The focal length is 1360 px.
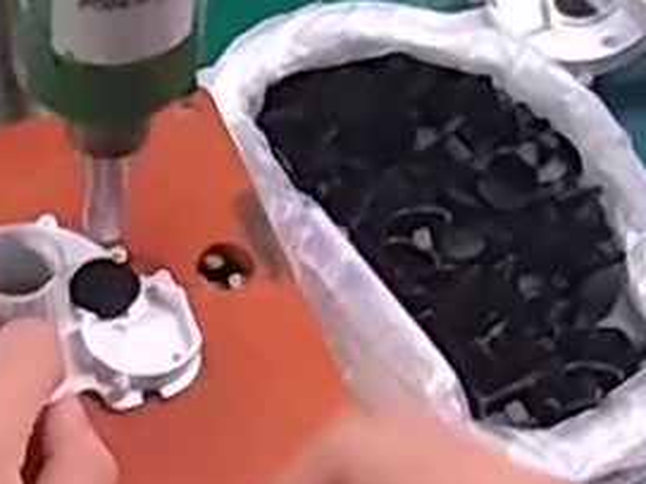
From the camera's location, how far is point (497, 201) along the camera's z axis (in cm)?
50.6

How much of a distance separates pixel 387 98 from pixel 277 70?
0.151 ft

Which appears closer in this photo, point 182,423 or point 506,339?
point 182,423

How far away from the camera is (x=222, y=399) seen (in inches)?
15.27

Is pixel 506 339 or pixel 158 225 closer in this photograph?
pixel 158 225

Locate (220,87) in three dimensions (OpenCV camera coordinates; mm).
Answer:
(-36, -54, 483)

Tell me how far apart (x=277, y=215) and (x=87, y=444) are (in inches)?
5.02

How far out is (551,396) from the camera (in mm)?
463

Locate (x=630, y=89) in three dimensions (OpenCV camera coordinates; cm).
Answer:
(12.2, -6.0, 56.2)

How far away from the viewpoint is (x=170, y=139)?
0.44m

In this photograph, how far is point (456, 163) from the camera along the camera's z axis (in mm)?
505

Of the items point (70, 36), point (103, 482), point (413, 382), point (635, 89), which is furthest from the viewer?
point (635, 89)

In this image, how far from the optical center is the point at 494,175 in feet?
1.66

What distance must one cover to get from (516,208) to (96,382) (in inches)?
7.59

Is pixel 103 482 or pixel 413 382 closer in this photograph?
pixel 103 482

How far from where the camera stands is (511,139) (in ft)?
1.68

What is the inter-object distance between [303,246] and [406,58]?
4.21 inches

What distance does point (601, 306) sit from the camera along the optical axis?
503mm

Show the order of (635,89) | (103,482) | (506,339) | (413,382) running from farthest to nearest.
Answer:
(635,89) → (506,339) → (413,382) → (103,482)

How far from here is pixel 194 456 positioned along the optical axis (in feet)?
1.23

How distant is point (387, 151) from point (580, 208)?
0.253 feet

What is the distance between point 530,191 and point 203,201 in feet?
0.46

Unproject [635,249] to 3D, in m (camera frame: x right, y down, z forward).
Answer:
(0.112, 0.003, 0.505)
